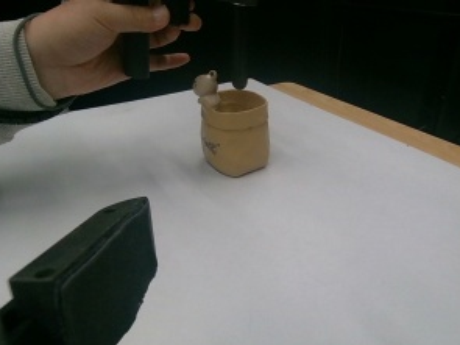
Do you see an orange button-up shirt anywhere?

No.

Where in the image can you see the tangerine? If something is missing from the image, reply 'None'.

None

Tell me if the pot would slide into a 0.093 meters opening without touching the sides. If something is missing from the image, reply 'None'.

Yes.

